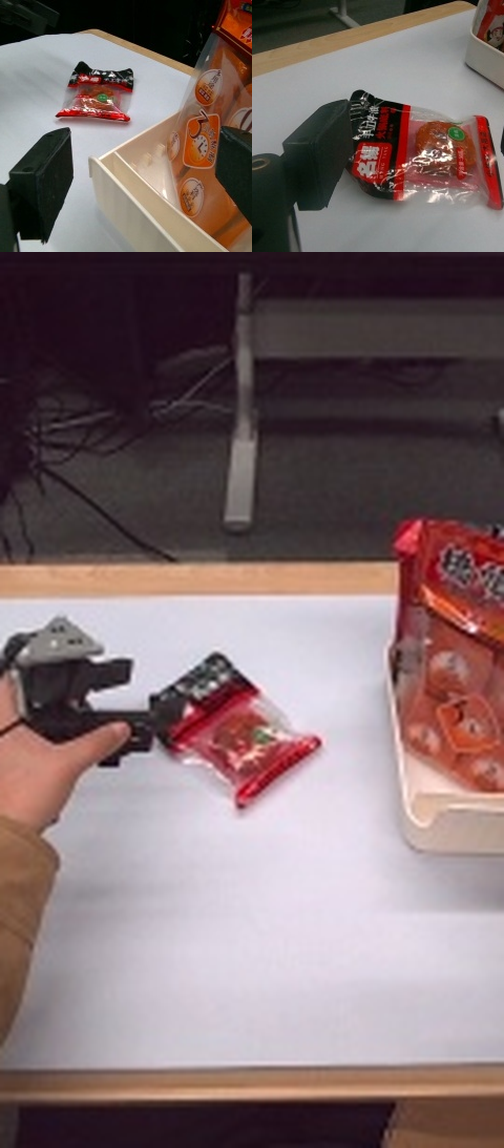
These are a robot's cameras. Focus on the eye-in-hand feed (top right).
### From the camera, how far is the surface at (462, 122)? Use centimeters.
Somewhere near 23.2 cm.

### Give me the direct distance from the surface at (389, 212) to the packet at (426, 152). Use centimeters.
Around 6.1 cm.

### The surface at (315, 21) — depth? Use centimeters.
The surface at (315, 21) sits about 172.1 cm away.

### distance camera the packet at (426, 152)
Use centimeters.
20.5 cm, roughly.

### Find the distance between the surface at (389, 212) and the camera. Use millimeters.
The camera is 188 mm from the surface at (389, 212).

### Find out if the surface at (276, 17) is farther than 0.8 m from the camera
yep

